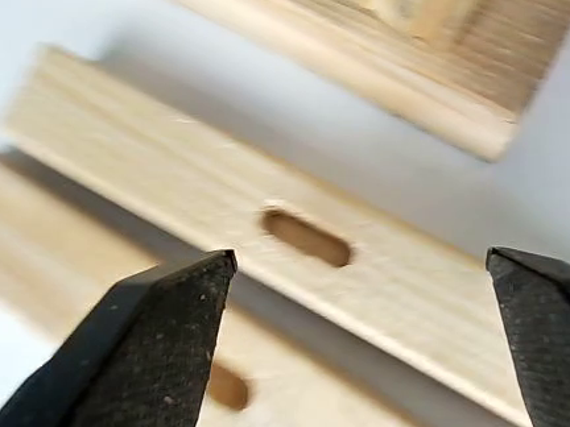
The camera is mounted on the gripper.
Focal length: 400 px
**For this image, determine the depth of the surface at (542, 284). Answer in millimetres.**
67 mm.

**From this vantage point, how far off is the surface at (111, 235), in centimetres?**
Roughly 15.1 cm.

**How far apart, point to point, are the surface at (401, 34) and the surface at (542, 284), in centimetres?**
10.7 cm

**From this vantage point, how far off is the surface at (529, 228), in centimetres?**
It's about 13.0 cm away.

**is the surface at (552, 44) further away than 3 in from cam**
Yes

